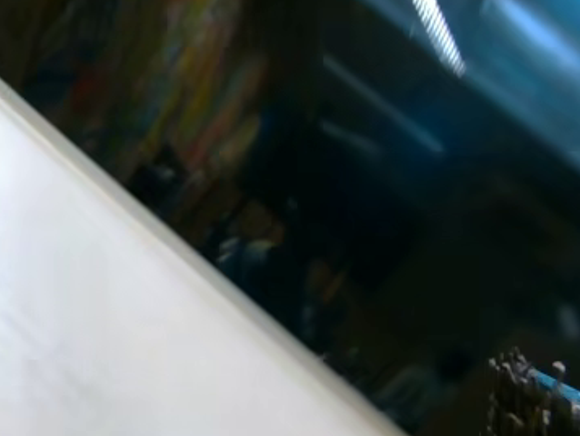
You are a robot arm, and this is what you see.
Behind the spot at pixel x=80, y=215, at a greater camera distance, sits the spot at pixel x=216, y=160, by 1.2 meters.
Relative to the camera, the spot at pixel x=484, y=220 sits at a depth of 1.6 meters.
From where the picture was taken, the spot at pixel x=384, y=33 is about 2.0 meters away.
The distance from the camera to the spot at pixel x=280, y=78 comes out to 2.0 meters.
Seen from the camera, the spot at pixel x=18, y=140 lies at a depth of 0.7 meters.
